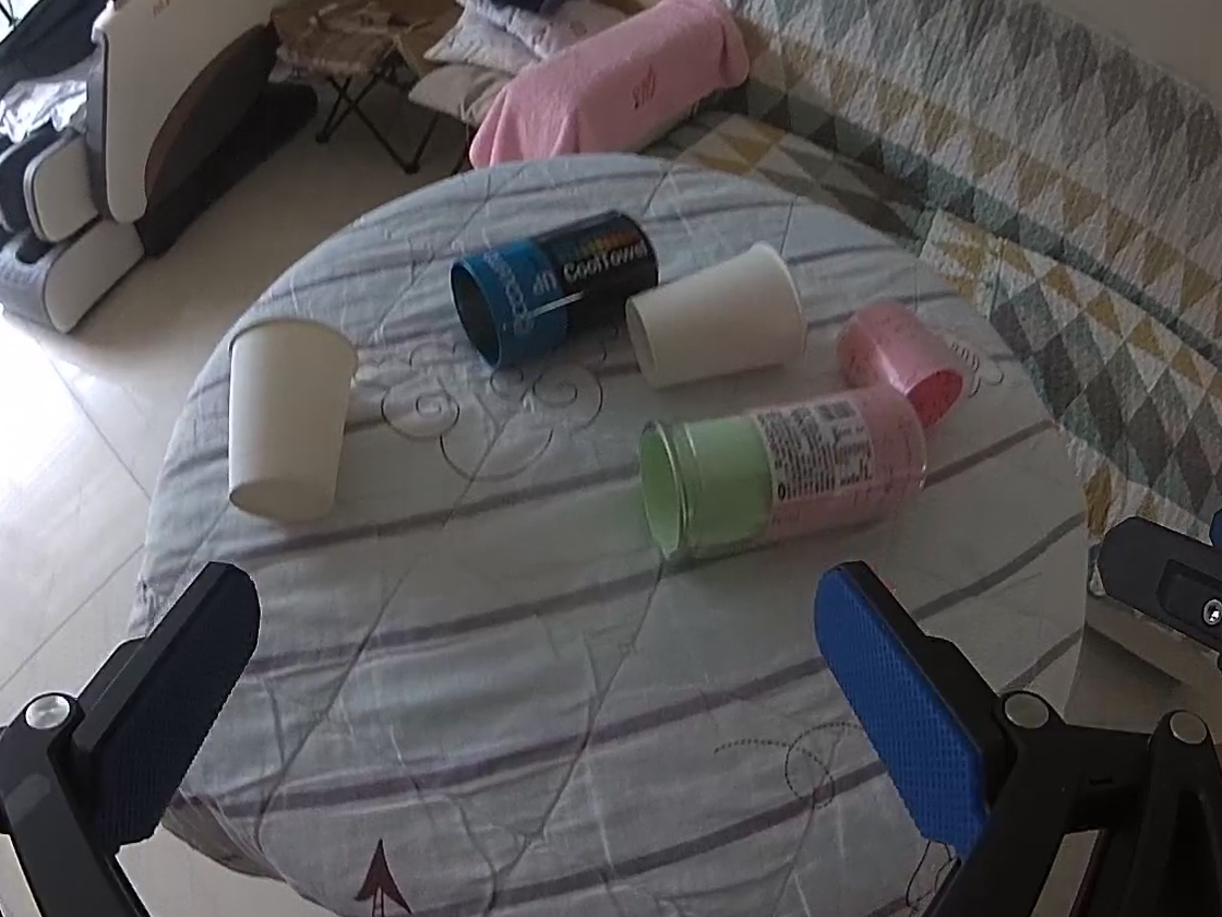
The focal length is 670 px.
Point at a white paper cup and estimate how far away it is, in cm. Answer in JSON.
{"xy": [288, 367], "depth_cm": 31.7}
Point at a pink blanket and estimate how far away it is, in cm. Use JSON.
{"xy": [603, 95], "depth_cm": 97.2}
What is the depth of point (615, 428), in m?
0.36
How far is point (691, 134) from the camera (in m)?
1.20
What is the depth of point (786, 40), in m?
1.15
